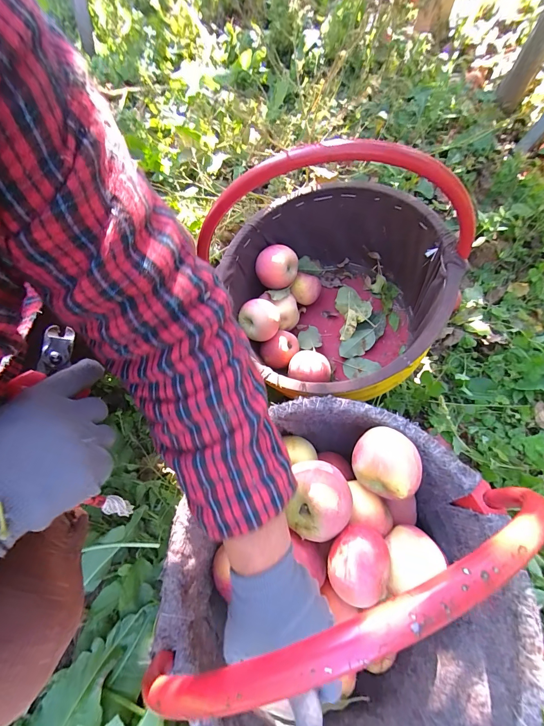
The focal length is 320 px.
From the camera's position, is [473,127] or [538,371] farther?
[473,127]

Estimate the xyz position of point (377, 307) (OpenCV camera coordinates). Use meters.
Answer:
(0.217, -0.115, 0.661)

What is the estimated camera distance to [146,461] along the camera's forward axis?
0.561 meters

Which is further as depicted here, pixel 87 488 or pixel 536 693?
pixel 536 693

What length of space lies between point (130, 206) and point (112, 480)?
0.518 meters

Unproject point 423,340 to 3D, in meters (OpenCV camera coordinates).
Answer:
(0.202, -0.030, 0.427)

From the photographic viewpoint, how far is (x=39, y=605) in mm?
217

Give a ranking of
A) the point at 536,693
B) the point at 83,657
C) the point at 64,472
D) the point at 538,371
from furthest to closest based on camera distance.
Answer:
the point at 538,371 > the point at 83,657 > the point at 536,693 > the point at 64,472

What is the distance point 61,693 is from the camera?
0.405m

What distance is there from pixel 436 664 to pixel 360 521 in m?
0.198

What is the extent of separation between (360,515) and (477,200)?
0.951 meters

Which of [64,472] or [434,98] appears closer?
[64,472]

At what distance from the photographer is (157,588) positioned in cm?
46.6

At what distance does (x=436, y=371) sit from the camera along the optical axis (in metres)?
0.661

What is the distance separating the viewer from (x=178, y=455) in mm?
259

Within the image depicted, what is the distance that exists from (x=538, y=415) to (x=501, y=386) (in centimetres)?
7.7

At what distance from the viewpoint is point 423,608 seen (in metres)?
0.169

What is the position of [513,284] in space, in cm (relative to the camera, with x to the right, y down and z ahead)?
(57.6, -18.7, 76.7)

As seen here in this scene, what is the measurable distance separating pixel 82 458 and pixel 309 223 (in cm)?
57.6

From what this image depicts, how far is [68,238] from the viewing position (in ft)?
0.558

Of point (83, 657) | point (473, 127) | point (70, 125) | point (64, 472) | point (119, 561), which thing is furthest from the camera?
point (473, 127)

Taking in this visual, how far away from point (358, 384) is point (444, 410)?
258mm

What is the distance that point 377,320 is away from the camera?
2.091ft
